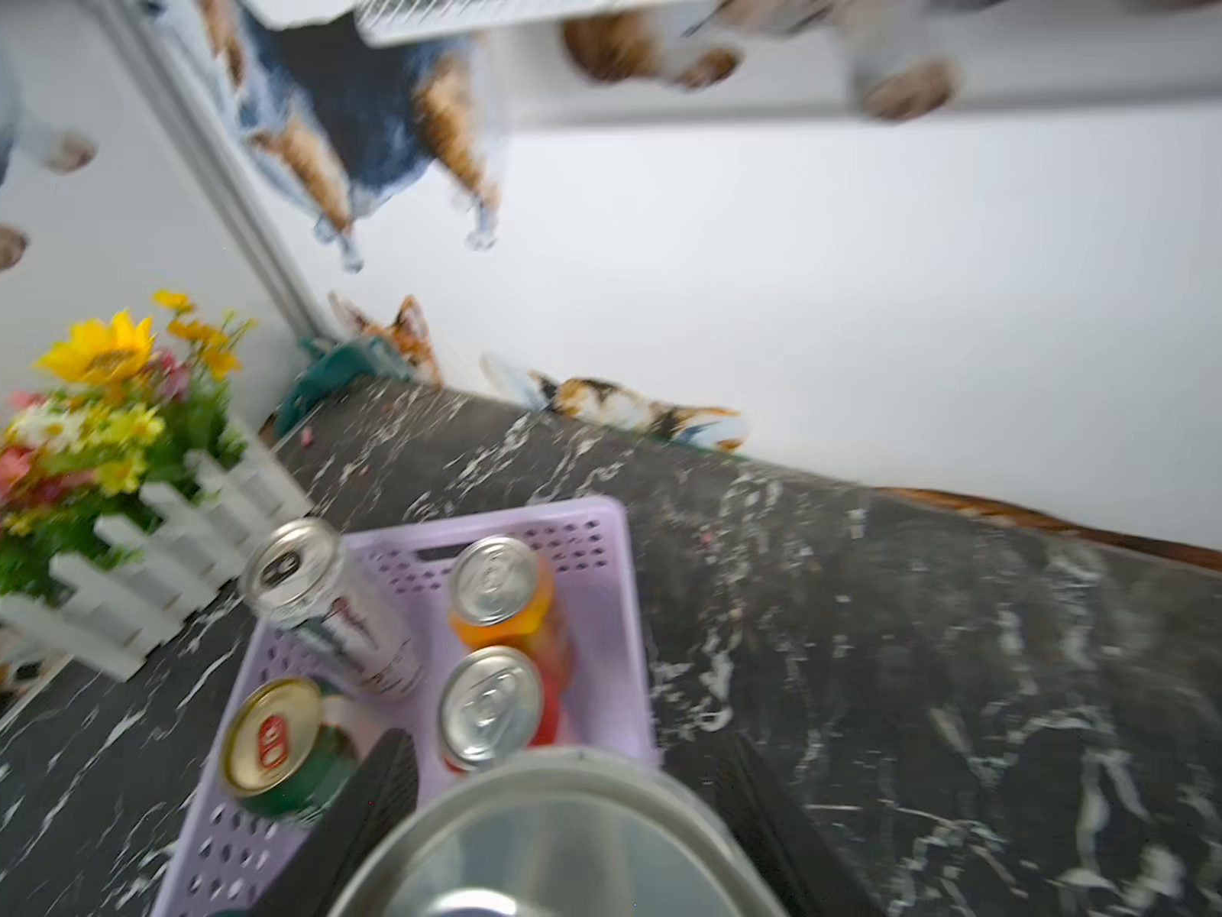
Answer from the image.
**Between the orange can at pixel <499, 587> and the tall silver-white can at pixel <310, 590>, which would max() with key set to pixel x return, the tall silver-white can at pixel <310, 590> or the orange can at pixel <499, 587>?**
The orange can.

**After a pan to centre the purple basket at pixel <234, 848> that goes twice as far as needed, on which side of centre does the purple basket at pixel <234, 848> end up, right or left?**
Right.

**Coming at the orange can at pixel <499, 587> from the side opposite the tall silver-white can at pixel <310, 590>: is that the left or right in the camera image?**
Right.

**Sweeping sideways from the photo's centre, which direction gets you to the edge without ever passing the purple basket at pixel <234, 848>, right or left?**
Right.

